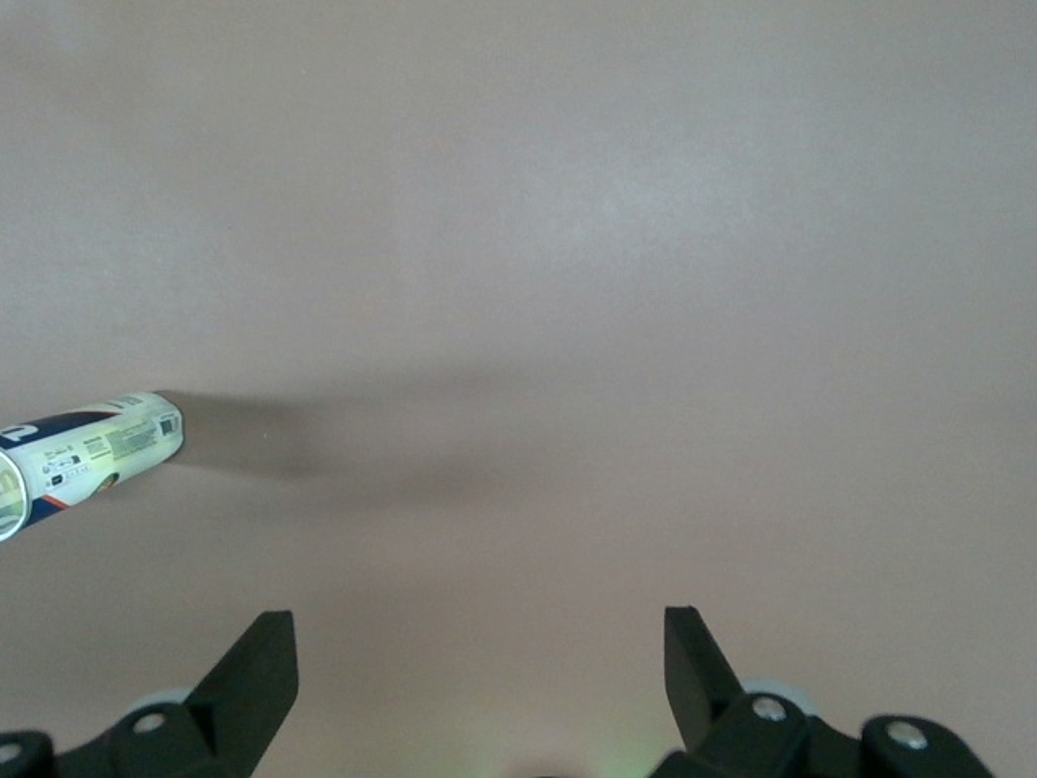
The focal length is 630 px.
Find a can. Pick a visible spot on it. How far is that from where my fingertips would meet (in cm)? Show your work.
Where the fingertips would meet: at (480, 620), depth ~ 16.4 cm
Can: at (81, 456), depth ~ 48.0 cm
Forward = object depth - fingertip depth = 48.0 - 16.4 = 31.6 cm
Right of the fingertips ~ -32.9 cm
Down from the fingertips ~ -1.0 cm
Distance = sqrt(forward**2 + right**2 + down**2) = sqrt(31.6**2 + (-32.9)**2 + (-1.0)**2) = 45.6 cm
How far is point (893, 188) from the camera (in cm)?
57.0
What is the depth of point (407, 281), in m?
0.595
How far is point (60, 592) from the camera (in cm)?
65.9
